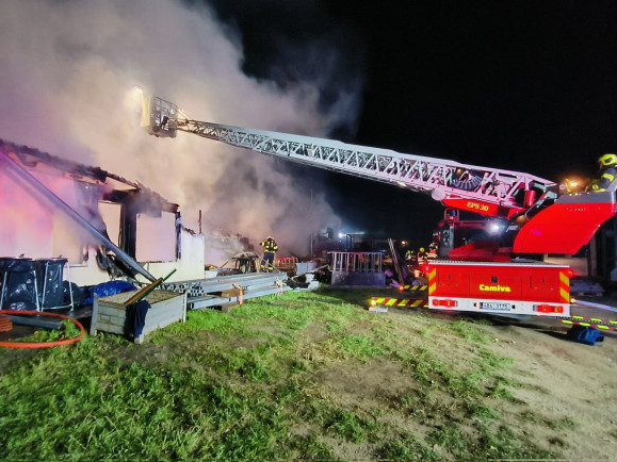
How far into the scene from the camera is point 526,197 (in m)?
7.29

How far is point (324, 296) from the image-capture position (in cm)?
954

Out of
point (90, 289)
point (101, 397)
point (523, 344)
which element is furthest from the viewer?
point (90, 289)

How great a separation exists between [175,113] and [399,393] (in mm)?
11825

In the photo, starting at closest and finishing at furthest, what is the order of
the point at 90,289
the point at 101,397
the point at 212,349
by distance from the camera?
the point at 101,397
the point at 212,349
the point at 90,289

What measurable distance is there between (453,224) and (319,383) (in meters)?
7.43

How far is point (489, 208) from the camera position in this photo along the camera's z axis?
7.60m

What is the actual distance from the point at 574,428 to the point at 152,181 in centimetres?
1279

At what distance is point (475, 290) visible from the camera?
6426 mm

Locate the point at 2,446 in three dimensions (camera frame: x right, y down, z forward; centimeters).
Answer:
(-229, 161, 218)

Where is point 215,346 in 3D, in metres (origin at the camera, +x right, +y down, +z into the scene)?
(-1.43, 1.78, 4.62)

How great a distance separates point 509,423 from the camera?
3064 millimetres

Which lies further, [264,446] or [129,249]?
[129,249]

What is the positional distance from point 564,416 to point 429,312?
4645mm

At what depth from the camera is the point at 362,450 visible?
8.30 feet

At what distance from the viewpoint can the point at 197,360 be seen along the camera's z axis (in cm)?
408

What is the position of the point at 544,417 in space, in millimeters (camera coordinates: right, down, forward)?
(2374, 1897, 3198)

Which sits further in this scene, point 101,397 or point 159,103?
point 159,103

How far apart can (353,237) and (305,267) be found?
434 cm

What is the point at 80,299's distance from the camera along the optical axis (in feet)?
22.5

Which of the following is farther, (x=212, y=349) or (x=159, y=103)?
(x=159, y=103)

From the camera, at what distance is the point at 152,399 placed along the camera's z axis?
3.00m

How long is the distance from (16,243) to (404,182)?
31.4 feet
